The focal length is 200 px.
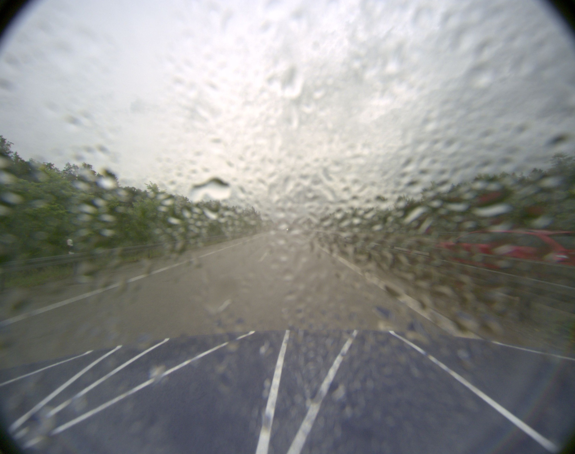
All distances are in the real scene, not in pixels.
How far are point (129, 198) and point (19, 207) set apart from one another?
78.6 m

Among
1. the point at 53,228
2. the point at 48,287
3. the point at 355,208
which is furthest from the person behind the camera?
the point at 355,208

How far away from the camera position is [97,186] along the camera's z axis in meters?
49.7

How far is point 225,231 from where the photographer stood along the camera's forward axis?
33869mm

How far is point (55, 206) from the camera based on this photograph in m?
10.2

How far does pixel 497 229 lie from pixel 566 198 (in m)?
4.96

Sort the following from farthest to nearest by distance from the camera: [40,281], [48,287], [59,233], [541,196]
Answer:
[541,196] > [59,233] > [40,281] > [48,287]

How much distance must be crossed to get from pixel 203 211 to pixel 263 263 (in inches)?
881

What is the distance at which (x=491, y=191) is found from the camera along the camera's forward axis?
18.8 meters

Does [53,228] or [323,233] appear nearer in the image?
[53,228]

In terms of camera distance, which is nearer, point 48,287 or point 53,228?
point 48,287

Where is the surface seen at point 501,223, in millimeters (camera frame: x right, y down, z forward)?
(19779, -536, 18759)

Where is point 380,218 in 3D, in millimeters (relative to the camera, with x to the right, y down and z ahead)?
(19420, -2329, 42720)

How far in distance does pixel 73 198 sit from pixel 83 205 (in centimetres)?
65

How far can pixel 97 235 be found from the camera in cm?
1142

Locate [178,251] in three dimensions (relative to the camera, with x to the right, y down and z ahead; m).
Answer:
(-9.19, 1.84, 16.84)

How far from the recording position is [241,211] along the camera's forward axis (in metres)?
50.6

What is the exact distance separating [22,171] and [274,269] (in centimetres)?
6029

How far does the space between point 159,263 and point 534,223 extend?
26.5m

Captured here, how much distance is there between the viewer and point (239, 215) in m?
50.3

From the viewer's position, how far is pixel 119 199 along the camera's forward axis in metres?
13.2

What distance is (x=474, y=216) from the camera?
69.3 feet

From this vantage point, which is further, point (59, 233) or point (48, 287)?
point (59, 233)
